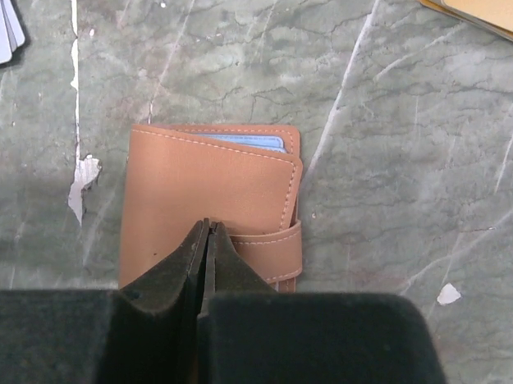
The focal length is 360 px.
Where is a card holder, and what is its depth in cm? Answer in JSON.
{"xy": [198, 176], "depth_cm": 14.4}
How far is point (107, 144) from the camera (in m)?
0.162
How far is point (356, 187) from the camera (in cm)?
15.4
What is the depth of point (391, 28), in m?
0.149
